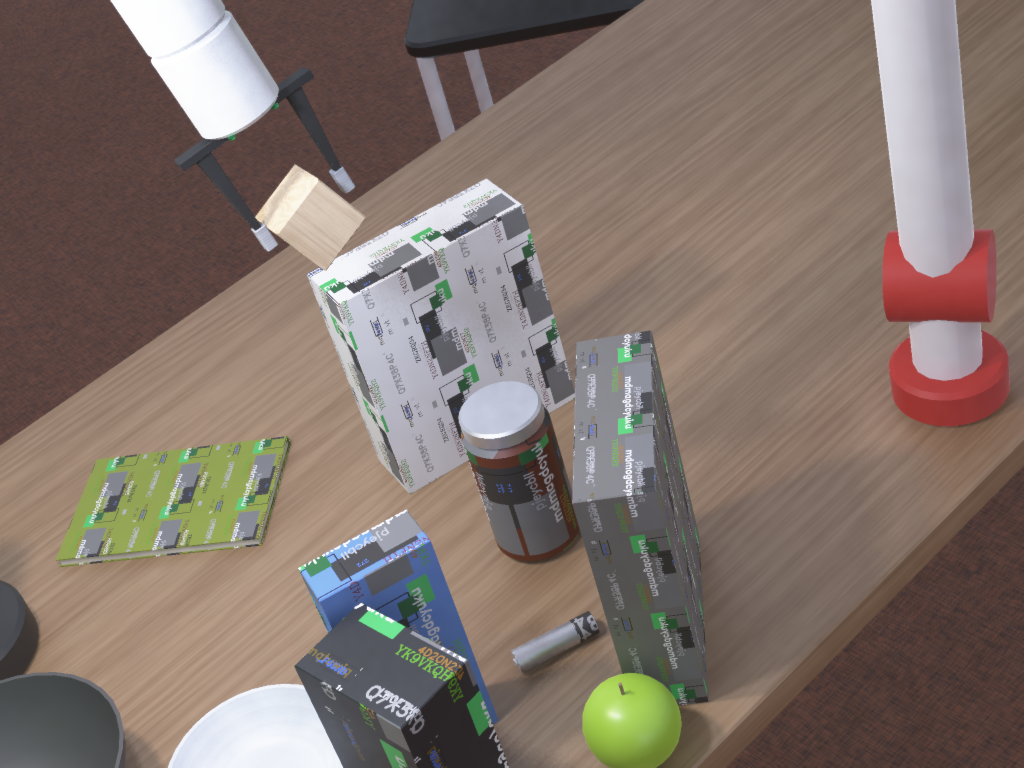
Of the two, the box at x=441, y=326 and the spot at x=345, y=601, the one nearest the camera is the spot at x=345, y=601.
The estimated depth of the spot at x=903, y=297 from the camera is 1.2 m.
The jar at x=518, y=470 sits 1.2 m from the camera.
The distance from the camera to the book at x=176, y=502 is 1.4 m.
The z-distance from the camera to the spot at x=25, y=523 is 1.5 m.
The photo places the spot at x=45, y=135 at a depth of 3.8 m.
